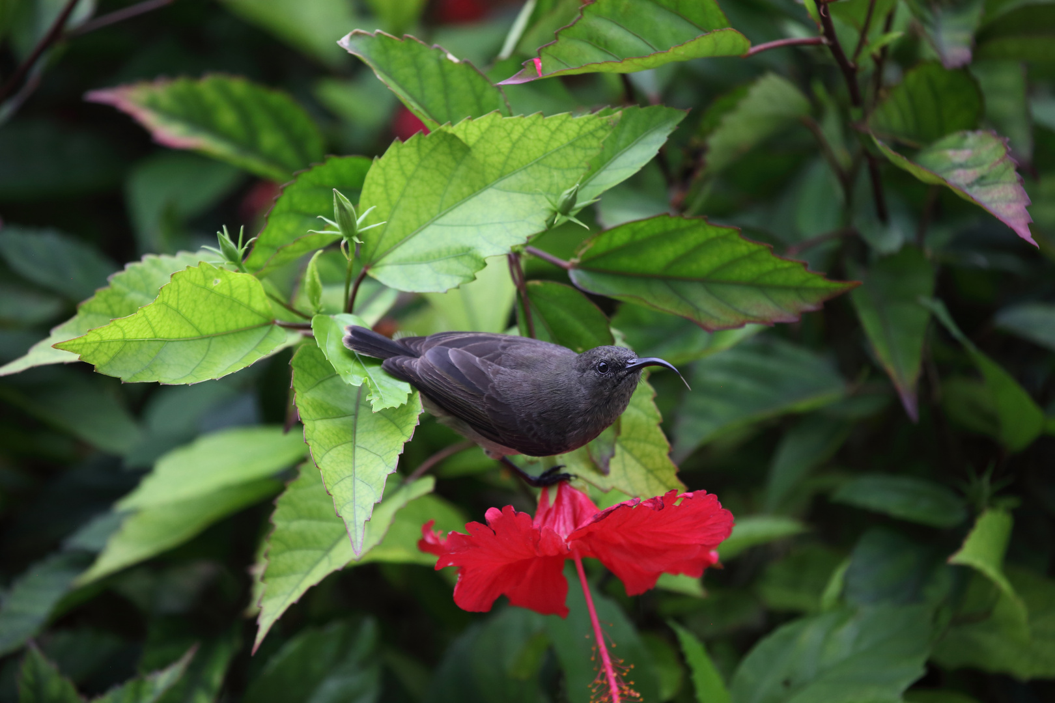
Prompt: Which one is closer to the lens, the dark grey bird seen at x=512, y=389 or point x=923, y=281, in this image? Reply in plain English.
Response: The dark grey bird seen at x=512, y=389, I think.

Prompt: distance the dark grey bird seen at x=512, y=389 and the green leaf seen at x=699, y=272
Reply in plain English.
Response: That's roughly 7.5 cm.

Prompt: Checking: how far is the red hibiscus flower seen at x=578, y=536 from my camera right now? Reply in plain English.
Response: Roughly 31.2 cm from the viewpoint.

